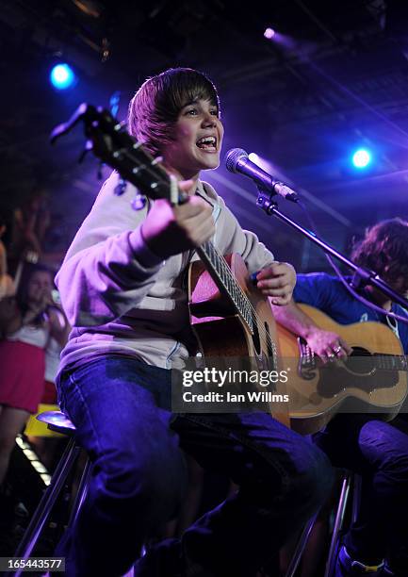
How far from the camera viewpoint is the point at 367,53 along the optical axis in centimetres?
584

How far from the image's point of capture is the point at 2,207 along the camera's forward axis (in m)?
11.1

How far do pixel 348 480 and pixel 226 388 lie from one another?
117 centimetres

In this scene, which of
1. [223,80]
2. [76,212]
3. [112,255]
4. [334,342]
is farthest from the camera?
[76,212]

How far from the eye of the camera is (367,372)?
2.66m

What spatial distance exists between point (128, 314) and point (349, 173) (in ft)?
21.2

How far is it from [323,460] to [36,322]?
374cm

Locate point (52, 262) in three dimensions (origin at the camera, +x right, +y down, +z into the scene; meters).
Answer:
(-3.25, -0.56, 10.66)

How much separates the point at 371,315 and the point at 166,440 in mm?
2032

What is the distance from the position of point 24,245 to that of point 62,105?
2.68m

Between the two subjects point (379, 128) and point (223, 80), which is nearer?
point (379, 128)

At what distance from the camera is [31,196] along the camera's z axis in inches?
371

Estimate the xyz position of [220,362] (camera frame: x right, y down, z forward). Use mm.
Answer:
(56, 259, 1744)

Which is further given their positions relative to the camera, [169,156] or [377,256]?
[377,256]

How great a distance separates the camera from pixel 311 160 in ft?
27.9

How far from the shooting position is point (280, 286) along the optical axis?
6.95ft

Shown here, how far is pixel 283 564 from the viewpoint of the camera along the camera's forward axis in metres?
3.13

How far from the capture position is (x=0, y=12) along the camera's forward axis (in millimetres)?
5891

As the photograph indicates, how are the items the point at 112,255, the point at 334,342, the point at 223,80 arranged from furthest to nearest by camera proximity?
1. the point at 223,80
2. the point at 334,342
3. the point at 112,255

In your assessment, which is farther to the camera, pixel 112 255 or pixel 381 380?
pixel 381 380

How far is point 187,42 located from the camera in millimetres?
6156

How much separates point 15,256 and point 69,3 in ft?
12.3

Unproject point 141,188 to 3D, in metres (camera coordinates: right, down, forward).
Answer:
(-0.16, -0.27, 1.32)
